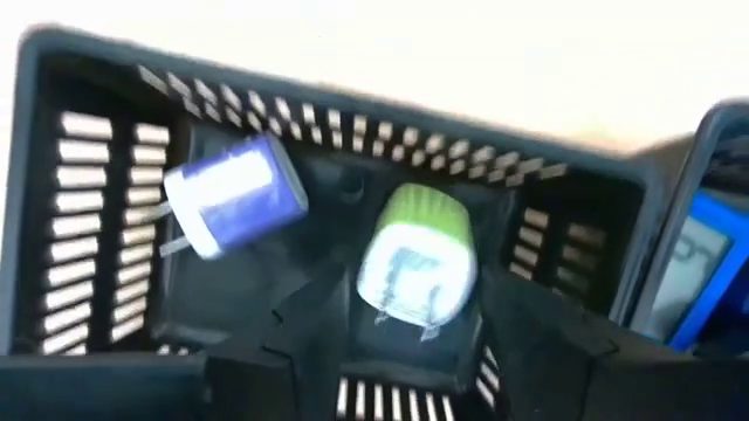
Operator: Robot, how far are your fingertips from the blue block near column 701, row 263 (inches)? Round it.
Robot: The gap is 5 inches.
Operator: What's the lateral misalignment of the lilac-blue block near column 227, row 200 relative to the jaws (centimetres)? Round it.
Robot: 6 centimetres left, roughly.
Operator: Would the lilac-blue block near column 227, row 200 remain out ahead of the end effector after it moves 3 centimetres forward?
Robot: no
